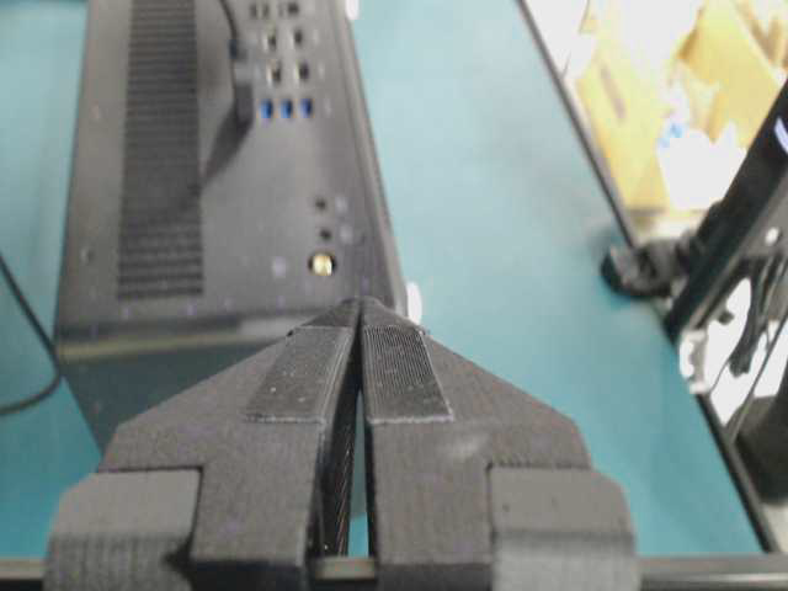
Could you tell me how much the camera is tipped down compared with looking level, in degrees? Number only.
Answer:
53
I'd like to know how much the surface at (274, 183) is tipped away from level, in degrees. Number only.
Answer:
2
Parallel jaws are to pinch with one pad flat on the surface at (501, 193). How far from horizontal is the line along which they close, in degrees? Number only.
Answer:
90
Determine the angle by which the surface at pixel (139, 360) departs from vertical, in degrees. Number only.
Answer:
4
